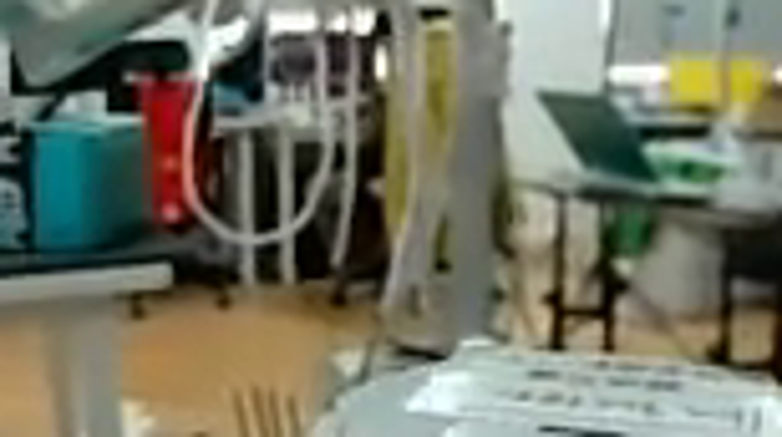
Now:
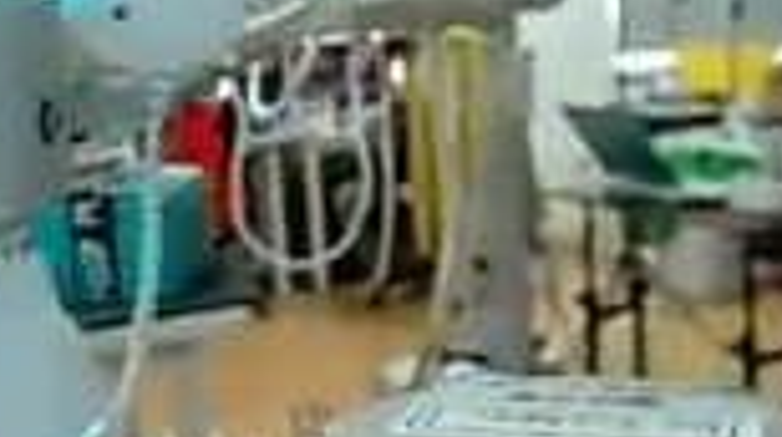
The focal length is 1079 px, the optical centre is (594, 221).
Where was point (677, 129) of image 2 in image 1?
[663, 138]
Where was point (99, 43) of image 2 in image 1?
out of view
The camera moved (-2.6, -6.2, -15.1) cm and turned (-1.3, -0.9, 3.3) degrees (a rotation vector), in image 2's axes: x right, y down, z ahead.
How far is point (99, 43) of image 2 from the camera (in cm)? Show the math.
Same point in image 1: out of view, so can't triangulate
Depth by eye ≈ 37.1 cm
